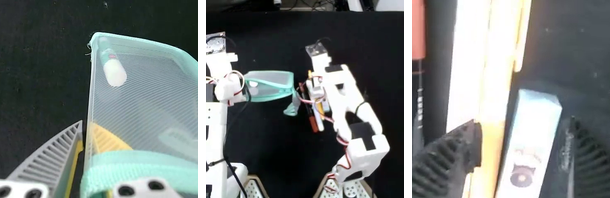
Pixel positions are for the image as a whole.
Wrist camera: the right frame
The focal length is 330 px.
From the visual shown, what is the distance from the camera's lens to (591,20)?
12.6cm

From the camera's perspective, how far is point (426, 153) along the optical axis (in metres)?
0.11

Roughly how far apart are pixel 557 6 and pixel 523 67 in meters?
0.03

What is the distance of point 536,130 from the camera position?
4.96 inches

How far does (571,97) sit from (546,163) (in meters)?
0.03

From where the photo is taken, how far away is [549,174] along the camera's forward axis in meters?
0.15

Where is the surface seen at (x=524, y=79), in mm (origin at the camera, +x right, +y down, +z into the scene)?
(5, -8, 133)

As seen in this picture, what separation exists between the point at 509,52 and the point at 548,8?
2.2 cm

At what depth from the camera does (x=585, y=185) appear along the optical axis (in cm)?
9.7

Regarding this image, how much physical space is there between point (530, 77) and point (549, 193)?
54 millimetres

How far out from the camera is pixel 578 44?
0.13 m

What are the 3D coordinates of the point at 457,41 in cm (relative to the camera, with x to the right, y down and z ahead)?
(-1.9, -2.1, 12.1)

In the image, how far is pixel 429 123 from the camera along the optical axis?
139 millimetres

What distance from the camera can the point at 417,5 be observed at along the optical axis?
0.12 metres

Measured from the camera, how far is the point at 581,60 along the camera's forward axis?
0.430 ft

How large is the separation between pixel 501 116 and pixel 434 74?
0.03 meters

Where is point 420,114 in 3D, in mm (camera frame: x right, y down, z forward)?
(-36, 6, 132)

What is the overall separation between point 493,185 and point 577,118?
0.04 meters
